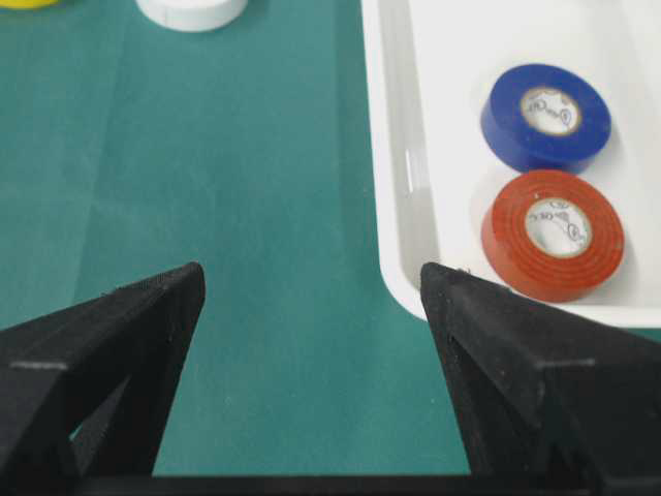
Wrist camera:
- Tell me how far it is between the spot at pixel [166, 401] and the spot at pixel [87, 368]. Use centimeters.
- 3.9 cm
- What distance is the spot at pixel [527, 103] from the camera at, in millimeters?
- 401 mm
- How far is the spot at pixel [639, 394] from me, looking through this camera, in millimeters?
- 81 mm
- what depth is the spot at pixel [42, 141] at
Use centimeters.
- 37.6 cm
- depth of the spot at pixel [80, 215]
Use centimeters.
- 35.6 cm
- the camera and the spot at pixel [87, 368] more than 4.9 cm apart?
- yep
